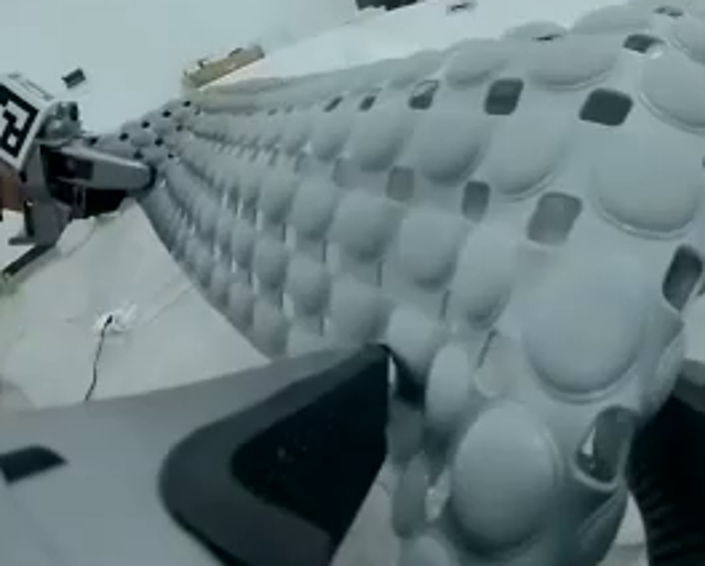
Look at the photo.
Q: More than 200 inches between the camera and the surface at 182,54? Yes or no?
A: No.
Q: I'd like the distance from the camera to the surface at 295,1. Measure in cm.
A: Close to 331.9 centimetres.
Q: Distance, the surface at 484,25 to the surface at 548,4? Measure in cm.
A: My estimate is 18.6 centimetres.
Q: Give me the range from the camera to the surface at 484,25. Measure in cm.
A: About 74.8 centimetres from the camera.
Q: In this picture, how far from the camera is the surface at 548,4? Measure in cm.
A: I'd estimate 58.6 centimetres.
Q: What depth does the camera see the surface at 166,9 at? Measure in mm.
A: Somewhere near 3002 millimetres.
